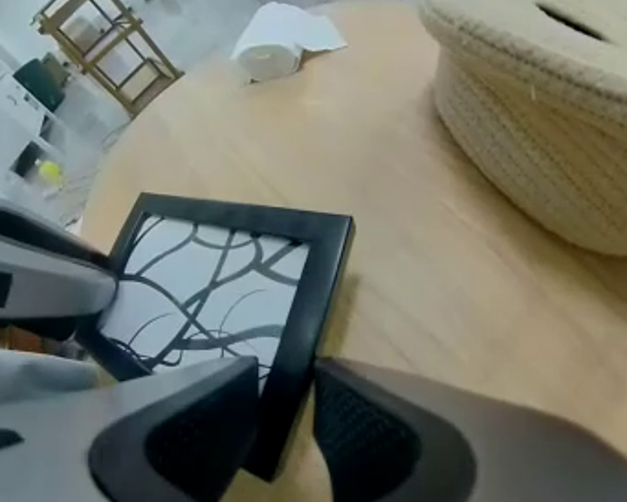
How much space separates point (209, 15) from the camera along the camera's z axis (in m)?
1.777

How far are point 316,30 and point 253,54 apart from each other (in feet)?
0.309

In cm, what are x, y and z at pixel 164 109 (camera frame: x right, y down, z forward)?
(-19.9, -18.9, 30.7)

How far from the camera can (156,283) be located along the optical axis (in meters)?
0.135

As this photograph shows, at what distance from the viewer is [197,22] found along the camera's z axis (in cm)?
179.8

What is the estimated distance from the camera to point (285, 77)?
0.842 ft

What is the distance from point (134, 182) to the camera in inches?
10.14

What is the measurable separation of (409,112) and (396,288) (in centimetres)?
13.8

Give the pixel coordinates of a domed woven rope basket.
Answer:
(589, 103)

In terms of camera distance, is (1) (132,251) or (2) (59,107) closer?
(1) (132,251)

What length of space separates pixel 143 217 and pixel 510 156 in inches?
8.42

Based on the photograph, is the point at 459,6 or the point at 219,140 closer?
the point at 459,6

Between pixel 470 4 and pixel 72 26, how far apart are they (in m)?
5.363

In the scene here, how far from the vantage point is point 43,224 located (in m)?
0.124

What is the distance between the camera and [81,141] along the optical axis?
1.489 m

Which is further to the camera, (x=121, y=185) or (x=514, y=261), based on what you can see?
(x=121, y=185)

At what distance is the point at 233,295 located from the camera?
0.125 metres

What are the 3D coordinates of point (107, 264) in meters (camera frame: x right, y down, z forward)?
(-0.136, 0.012, 0.154)
